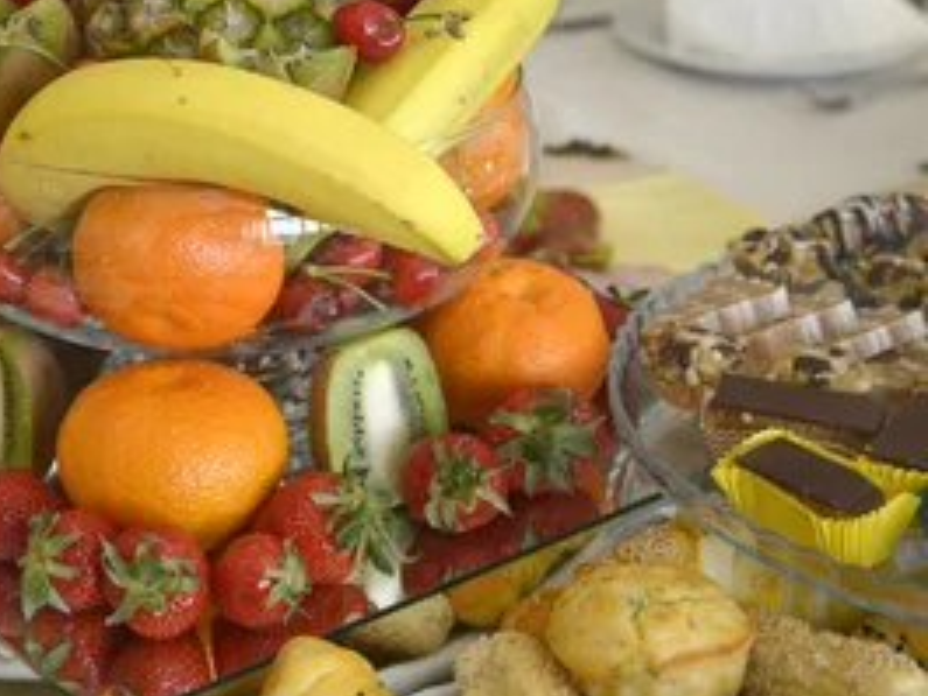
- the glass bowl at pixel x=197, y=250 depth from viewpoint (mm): 1157
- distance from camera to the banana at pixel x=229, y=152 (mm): 1153
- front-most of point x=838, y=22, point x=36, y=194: point x=36, y=194
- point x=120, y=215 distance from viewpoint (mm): 1168
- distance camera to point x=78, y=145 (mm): 1172
